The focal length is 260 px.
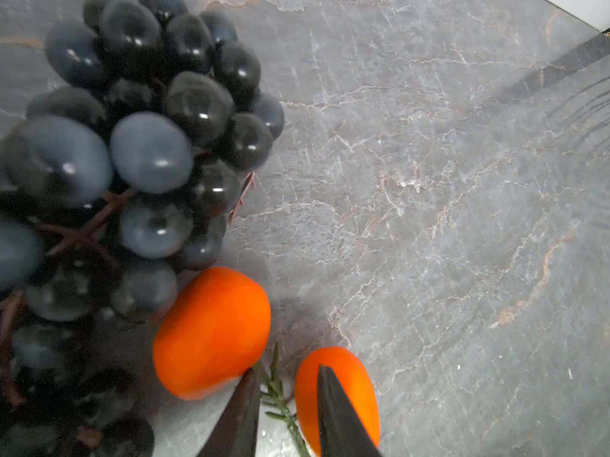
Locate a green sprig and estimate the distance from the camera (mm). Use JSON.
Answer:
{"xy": [277, 391], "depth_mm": 122}

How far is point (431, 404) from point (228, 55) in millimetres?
207

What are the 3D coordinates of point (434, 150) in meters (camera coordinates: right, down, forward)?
(0.098, -0.056, 0.202)

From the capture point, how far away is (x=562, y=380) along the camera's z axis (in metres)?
0.232

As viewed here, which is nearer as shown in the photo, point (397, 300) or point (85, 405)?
point (85, 405)

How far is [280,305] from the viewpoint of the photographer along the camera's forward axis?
13.0cm

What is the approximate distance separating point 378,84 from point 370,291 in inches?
5.34

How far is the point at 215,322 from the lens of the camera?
79mm

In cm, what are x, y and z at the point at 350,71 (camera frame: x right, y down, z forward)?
(3.0, -9.9, 17.6)

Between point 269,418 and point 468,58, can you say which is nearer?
point 269,418

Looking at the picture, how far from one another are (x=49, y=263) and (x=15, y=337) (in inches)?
0.96

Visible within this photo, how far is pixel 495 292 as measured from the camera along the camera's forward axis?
0.685ft

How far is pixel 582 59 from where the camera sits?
36.5 centimetres

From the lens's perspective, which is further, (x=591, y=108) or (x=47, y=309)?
(x=591, y=108)

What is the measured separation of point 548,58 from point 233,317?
0.442m

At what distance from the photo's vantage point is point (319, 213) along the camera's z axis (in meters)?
0.149

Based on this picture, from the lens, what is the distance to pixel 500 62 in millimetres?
268

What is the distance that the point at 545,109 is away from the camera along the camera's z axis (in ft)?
0.972
